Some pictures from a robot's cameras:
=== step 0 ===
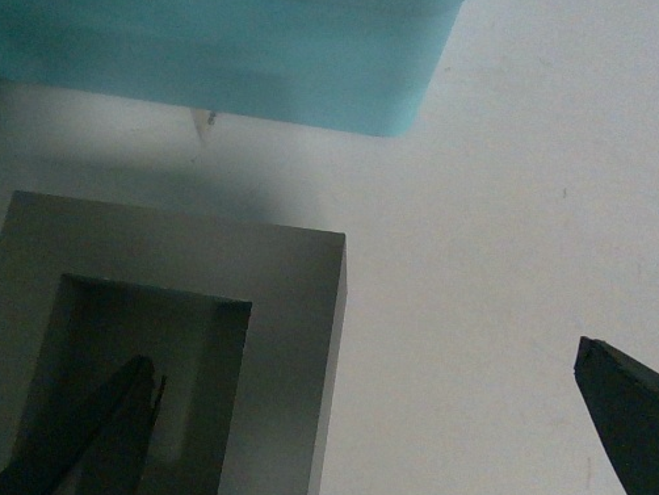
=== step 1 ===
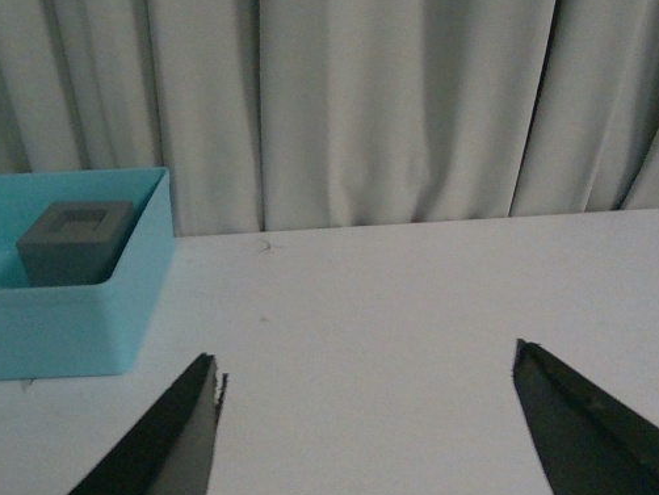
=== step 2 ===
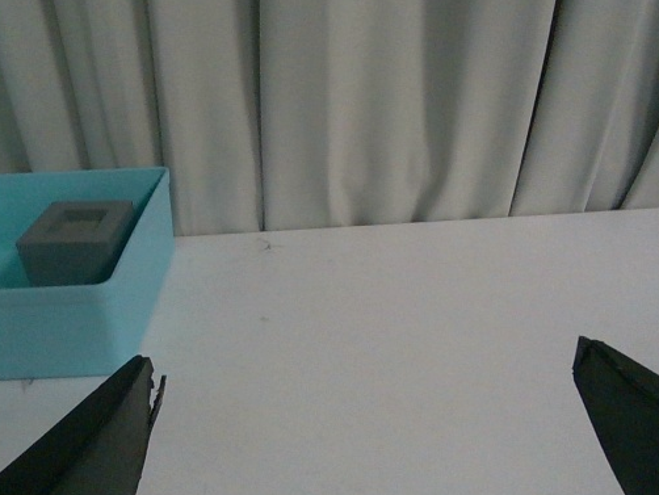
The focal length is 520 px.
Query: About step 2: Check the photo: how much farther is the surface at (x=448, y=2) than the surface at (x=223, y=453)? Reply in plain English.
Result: It's 15.4 centimeters deeper.
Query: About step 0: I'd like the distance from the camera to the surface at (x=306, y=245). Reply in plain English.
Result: The depth is 12.5 centimeters.
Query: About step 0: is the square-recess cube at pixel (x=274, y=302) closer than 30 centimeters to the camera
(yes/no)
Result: Yes.
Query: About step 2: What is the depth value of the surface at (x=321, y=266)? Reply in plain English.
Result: Maybe 59.8 centimeters.
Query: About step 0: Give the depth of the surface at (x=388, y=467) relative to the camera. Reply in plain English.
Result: The camera is 18.6 centimeters from the surface at (x=388, y=467).
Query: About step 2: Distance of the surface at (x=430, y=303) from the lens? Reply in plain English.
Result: 54.1 centimeters or so.
